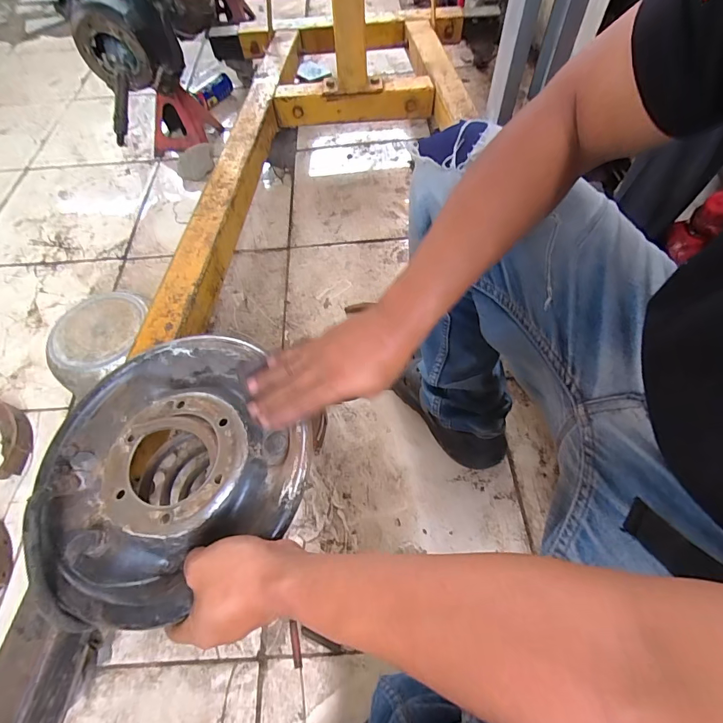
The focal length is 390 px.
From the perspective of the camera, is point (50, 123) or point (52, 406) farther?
point (50, 123)

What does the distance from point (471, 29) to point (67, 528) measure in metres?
1.56

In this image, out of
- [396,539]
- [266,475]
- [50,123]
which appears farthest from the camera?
[50,123]

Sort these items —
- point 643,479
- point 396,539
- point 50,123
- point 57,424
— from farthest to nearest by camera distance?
point 50,123, point 57,424, point 396,539, point 643,479

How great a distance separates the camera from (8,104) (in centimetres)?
124.5

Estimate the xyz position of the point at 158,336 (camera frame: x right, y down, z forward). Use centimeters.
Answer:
(-32.2, -4.0, 62.1)

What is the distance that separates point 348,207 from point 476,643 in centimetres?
98.9

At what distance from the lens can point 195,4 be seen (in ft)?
3.29

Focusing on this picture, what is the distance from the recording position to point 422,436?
690mm

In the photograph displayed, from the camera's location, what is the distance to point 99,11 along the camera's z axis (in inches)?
28.85

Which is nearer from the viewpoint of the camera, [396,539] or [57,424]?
[396,539]

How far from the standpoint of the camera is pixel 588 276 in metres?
0.36

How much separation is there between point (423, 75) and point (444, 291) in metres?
0.94

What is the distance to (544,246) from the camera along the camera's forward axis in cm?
37.6

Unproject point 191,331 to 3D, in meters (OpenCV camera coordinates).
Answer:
(-0.284, -0.050, 0.652)

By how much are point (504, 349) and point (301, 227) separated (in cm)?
71.3

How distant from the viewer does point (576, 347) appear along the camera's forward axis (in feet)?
1.17

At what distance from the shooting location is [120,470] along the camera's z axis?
0.38m

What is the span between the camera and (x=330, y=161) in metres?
1.13

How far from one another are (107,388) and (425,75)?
1043 millimetres

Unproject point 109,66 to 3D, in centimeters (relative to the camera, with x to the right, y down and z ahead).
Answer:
(-53.2, -62.4, 82.7)

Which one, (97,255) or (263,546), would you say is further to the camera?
(97,255)

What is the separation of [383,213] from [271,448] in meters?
0.78
